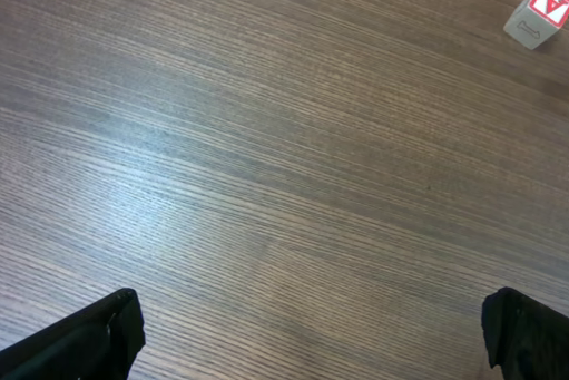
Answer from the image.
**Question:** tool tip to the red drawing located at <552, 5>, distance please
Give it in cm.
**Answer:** 29.3 cm

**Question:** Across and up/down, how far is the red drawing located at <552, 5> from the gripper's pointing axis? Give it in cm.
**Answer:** 17.3 cm right / 7.2 cm up

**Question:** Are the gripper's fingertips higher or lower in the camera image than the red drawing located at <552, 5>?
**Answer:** lower

